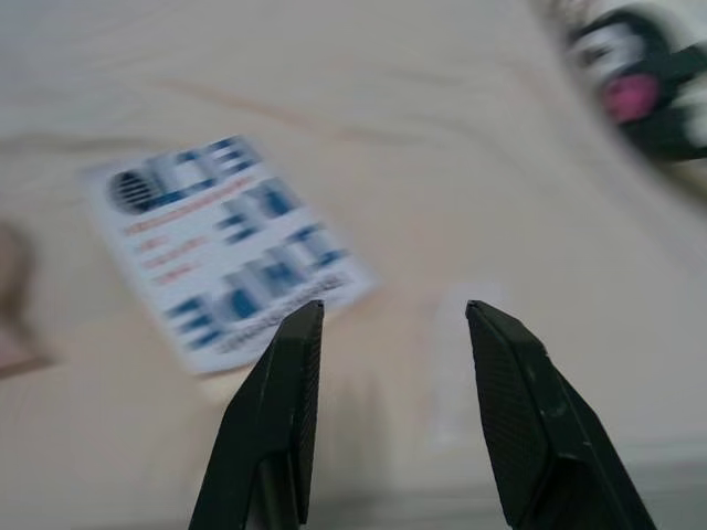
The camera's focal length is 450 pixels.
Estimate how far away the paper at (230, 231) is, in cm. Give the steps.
Physical size ≈ 14.1 cm
Edges: (134, 288), (293, 194)
Apparent size = √((293 − 134)² + (288 − 194)²) = 185 px
Depth = focal length × physical size ÷ apparent size = 450 × 14.1 ÷ 185 = 34.3 cm
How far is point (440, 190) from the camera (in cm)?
38.1
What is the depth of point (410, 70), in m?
0.455
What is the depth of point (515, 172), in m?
0.384
